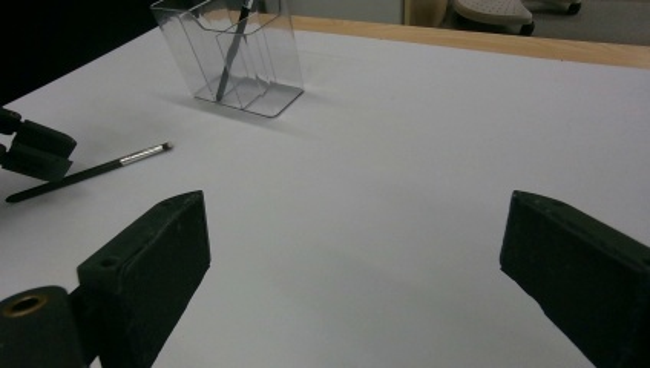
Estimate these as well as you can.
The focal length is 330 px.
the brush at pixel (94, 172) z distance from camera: 31 cm
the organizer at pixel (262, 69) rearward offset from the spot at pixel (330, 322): 11 cm
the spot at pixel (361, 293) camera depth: 20 cm
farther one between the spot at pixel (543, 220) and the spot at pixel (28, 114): the spot at pixel (28, 114)
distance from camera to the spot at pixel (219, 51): 30 cm
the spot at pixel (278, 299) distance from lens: 20 cm
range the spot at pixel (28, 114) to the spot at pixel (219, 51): 30 cm
